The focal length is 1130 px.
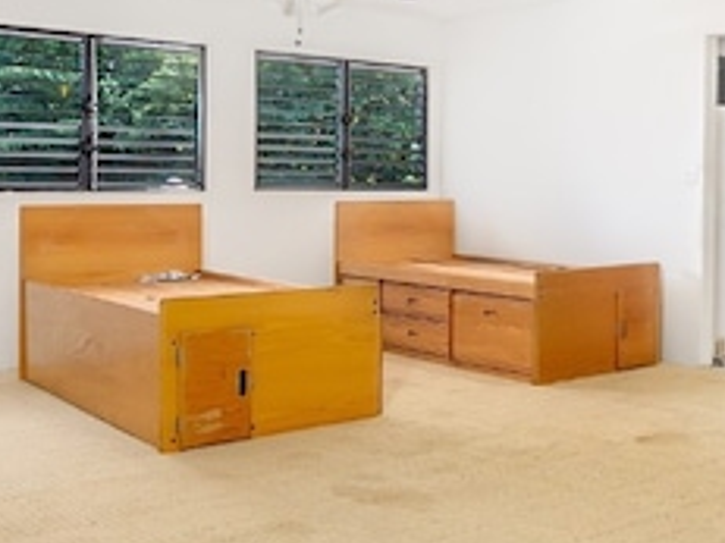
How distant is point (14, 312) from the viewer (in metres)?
7.25

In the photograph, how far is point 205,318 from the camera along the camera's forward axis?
521cm

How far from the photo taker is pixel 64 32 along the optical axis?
730 cm

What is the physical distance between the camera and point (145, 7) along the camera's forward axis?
752cm

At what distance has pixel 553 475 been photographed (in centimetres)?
454

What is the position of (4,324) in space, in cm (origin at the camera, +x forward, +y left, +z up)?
(724, 202, -29)

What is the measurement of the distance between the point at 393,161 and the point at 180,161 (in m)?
1.66

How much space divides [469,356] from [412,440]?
1.77m

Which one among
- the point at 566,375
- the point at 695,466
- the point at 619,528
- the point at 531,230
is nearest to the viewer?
the point at 619,528

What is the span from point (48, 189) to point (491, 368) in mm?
2863

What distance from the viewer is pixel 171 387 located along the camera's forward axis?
512 centimetres

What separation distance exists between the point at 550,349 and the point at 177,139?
2911 millimetres

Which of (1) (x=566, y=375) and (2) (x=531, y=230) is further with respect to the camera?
(2) (x=531, y=230)

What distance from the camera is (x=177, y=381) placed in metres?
5.12

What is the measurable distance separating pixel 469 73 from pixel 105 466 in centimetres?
456

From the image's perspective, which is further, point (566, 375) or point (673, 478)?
point (566, 375)

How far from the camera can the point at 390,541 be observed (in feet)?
12.7

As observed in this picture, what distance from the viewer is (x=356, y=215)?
8218mm

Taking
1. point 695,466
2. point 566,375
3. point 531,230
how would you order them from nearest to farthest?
1. point 695,466
2. point 566,375
3. point 531,230

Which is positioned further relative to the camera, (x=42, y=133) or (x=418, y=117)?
(x=418, y=117)

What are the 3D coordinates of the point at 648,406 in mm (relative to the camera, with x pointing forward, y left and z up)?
(5699, -1457, -697)

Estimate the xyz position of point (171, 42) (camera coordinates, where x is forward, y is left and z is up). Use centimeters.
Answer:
(762, 119, 148)

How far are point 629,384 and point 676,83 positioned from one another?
1911 millimetres
